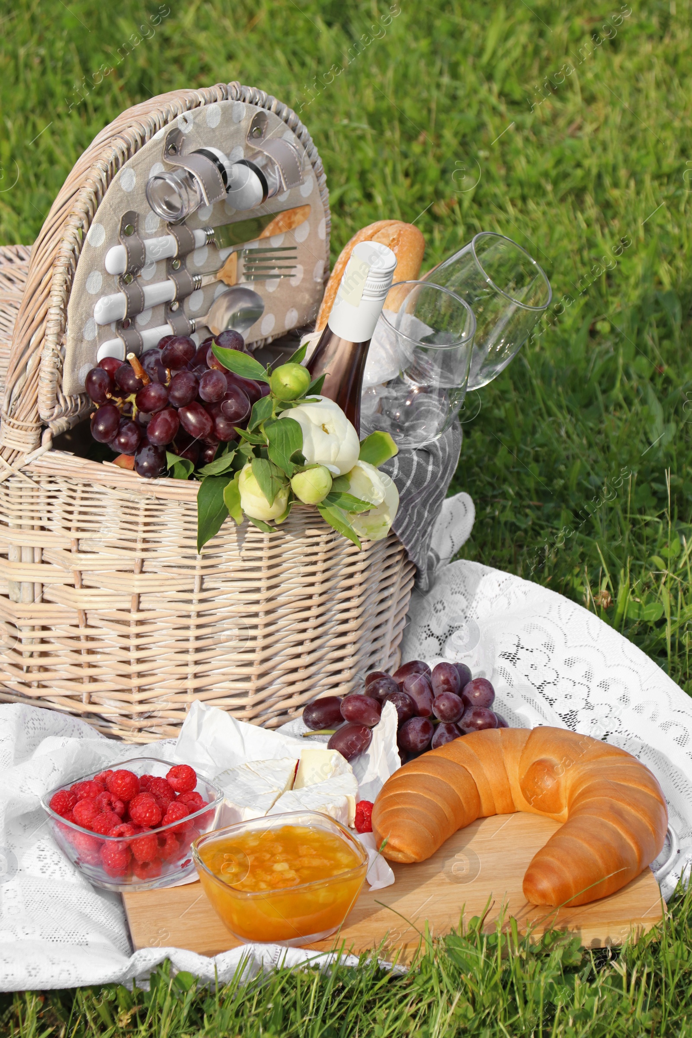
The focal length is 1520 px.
What is the distance between the camera and the polka dot fabric liner at (206, 258)? (in m) Format: JSON
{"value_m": 1.38}
How far is the bunch of red grape at (413, 705) from me, looking through this camera? (in m) Format: JSON
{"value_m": 1.29}
From the camera's point of view, which is nearer: the croissant at (536, 786) or the spot at (499, 484)? Format: JSON
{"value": "croissant at (536, 786)"}
What's the depth to the white paper wrapper at (261, 744)? (in m) Format: JSON
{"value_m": 1.25}
How far is the knife with white handle at (212, 235) beyond the spot at (123, 872) as seen from the camera? (in m) Format: JSON
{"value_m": 0.25}
Estimate the camera's range to the spot at (150, 668). (in m) Format: JSON
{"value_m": 1.25}
From the white paper wrapper at (261, 744), how far is the polka dot fabric liner at (206, 258)? (in m) Format: JSON
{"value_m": 0.44}
Along the viewing direction, how far away is the spot at (182, 620)? (in m) Format: JSON
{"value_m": 1.24}
